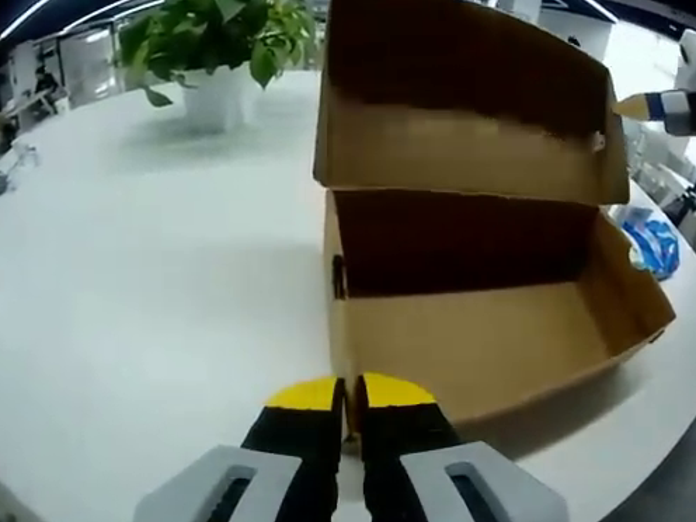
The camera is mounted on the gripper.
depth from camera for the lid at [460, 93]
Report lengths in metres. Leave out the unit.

0.195

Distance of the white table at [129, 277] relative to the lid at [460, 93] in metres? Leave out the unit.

0.345

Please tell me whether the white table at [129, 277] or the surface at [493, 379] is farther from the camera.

white table at [129, 277]

